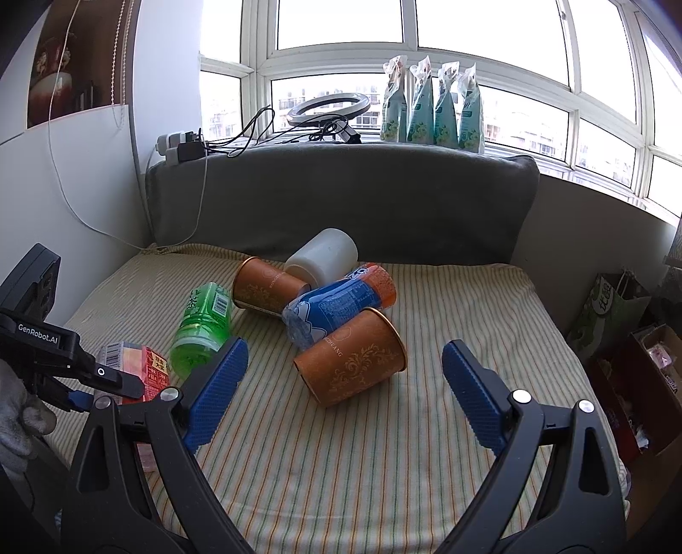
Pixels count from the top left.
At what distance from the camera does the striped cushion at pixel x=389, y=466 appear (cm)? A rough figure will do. 16 cm.
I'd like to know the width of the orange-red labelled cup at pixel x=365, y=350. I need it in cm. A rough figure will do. 6 cm.
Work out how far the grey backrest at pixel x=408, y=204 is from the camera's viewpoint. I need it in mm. 424 mm.
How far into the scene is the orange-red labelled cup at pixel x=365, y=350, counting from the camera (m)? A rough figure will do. 0.21 m.
